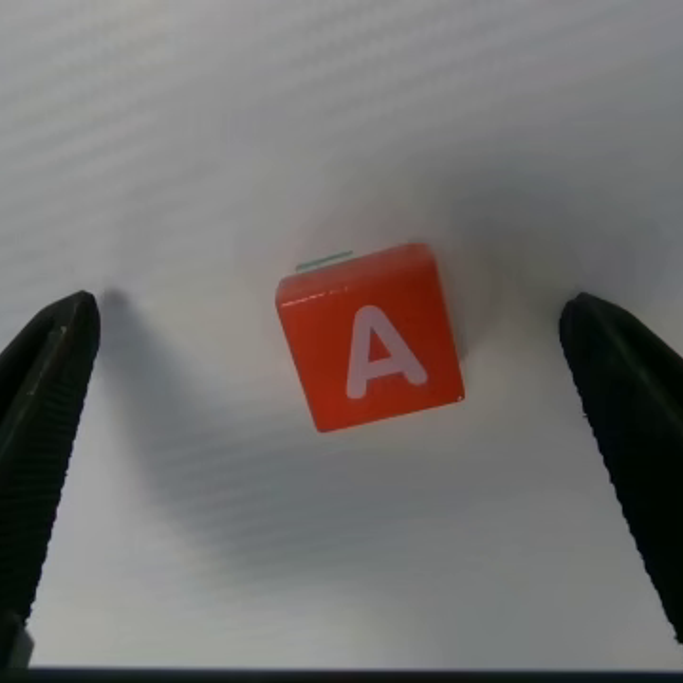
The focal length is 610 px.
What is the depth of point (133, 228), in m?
0.124
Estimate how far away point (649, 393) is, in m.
0.091
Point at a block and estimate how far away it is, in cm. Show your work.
Position in the image: (365, 319)
Edges: (293, 355), (449, 319)
Span in pixels = √((449 - 293)² + (355 - 319)²) = 160 px
Real span ≈ 2.9 cm
Distance from the camera = focal length × real span / span in pixels = 610 × 2.9 / 160 = 11.1 cm
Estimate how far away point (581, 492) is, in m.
0.139
